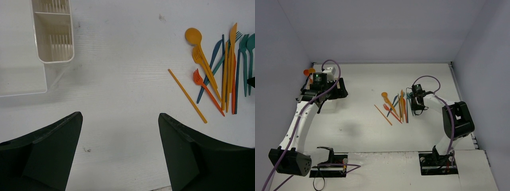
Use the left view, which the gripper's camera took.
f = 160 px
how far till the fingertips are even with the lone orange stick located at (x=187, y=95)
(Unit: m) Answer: 0.180 m
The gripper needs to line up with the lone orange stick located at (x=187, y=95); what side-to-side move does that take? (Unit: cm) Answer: right: 16.4 cm
